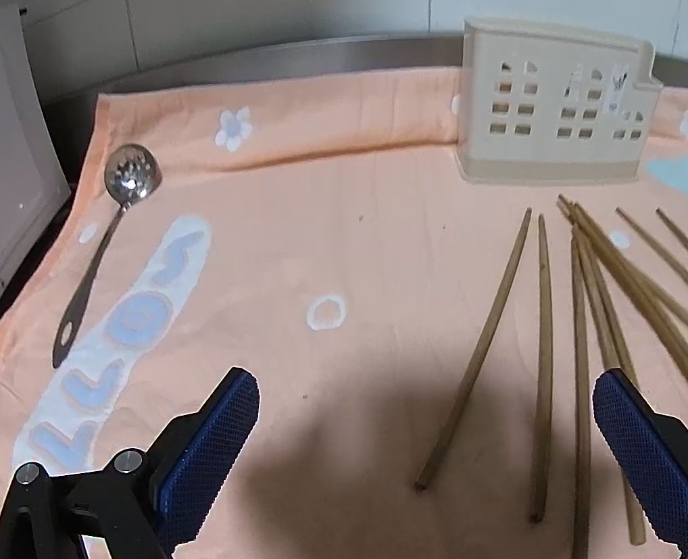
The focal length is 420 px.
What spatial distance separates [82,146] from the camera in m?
0.408

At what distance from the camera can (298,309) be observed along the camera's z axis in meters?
0.262

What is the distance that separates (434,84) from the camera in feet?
1.216

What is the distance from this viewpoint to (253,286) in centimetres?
28.2

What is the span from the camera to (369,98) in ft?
1.237

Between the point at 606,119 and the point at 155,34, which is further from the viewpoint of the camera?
the point at 155,34

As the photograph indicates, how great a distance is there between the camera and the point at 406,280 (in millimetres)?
269

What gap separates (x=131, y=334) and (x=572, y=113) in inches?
15.11

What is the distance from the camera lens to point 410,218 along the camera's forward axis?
319 millimetres

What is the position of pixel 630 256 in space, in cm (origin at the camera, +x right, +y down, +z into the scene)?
(21.5, -1.5, 26.2)

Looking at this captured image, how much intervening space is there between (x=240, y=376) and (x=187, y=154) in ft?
1.191

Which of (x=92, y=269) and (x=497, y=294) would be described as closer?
(x=497, y=294)

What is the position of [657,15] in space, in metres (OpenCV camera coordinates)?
(0.360, -0.321, 0.316)

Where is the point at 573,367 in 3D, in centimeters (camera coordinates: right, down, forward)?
(12.6, 5.1, 20.4)

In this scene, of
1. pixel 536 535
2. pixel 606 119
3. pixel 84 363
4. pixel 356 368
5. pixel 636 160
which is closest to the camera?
pixel 536 535

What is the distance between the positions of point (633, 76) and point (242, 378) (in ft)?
1.204

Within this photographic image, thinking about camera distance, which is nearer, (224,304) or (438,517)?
(438,517)

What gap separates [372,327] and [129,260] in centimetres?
22.1

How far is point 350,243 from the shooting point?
0.996 ft

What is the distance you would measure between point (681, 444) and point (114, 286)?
1.153 ft

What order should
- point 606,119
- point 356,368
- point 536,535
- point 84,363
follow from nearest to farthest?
point 536,535
point 356,368
point 84,363
point 606,119

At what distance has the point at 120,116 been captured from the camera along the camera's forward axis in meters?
0.374

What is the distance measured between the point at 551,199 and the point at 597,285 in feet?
0.367
